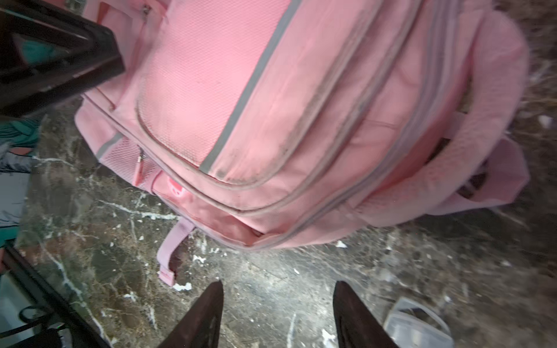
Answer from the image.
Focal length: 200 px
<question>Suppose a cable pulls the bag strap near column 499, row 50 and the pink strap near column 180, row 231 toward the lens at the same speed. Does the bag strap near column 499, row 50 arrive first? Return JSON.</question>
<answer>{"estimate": "yes"}</answer>
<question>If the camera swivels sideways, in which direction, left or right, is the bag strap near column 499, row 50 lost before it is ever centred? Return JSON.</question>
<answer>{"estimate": "left"}</answer>
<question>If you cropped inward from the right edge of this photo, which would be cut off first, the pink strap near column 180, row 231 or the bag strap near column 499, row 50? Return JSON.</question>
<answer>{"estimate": "the bag strap"}</answer>
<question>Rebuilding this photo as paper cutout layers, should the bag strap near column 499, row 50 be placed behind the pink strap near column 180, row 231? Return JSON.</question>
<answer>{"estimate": "no"}</answer>
